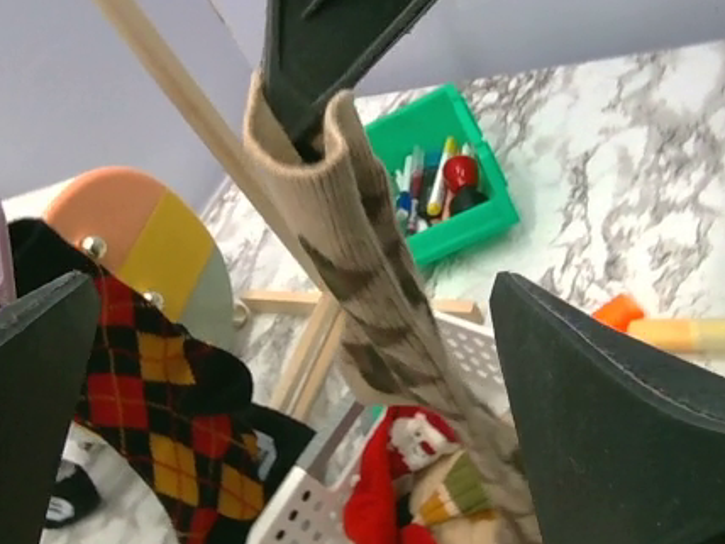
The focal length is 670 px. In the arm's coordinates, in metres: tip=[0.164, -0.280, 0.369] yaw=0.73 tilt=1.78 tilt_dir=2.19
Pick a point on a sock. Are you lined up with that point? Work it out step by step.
Sock: at (336, 200)
Going straight down, the gripper lands: below the picture
Gap right in the picture ≈ 0.011 m
Gap up in the picture ≈ 0.023 m
Picture right, in the arm's axes = (cos(yaw), sin(yaw)) = (cos(0.73), sin(0.73)) = (0.745, 0.667)
Picture up, in the arm's axes = (-sin(yaw), cos(yaw)) = (-0.667, 0.745)
Move = gap right × picture right + gap up × picture up = 0.011 × (0.745, 0.667) + 0.023 × (-0.667, 0.745) = (-0.007, 0.024) m
New position = tip + move = (0.164, -0.280) + (-0.007, 0.024) = (0.157, -0.256) m
Length of the move = √((-0.007)² + 0.024²) = 0.025 m
Lined up (within 0.02 m)? 0.025 ≥ 0.02, so no
